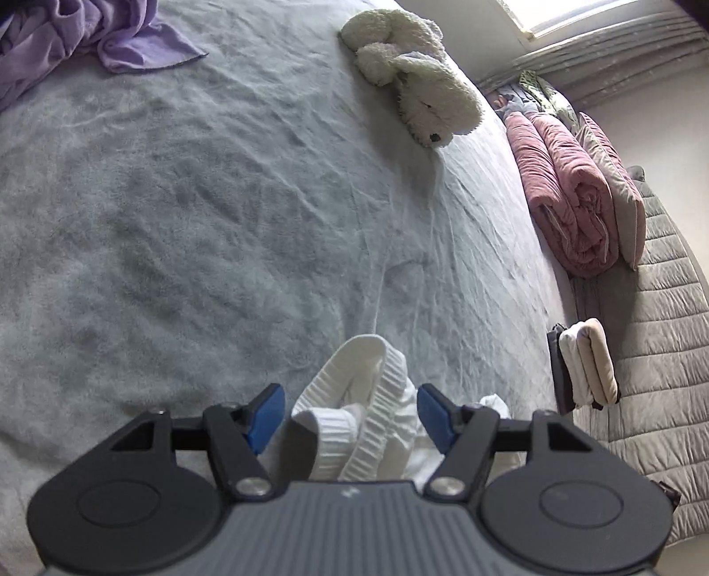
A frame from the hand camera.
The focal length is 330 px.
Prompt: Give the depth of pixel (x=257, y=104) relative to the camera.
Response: 22.4 cm.

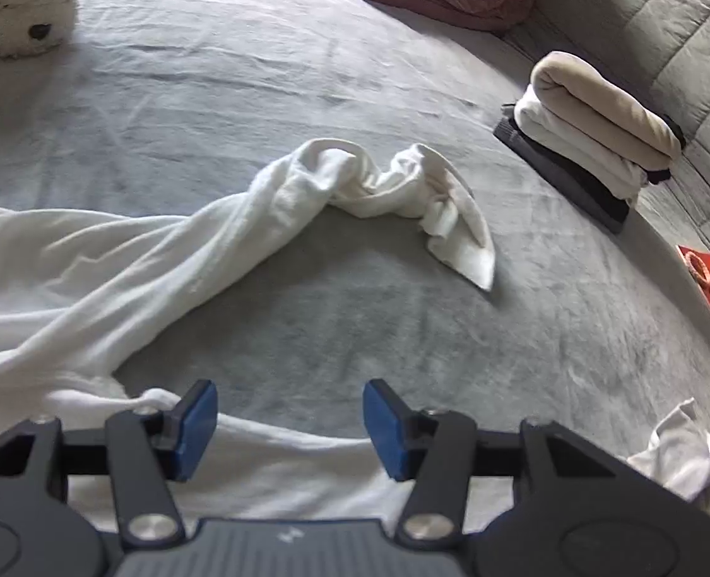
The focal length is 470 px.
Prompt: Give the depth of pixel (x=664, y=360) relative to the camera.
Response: 38.4 cm.

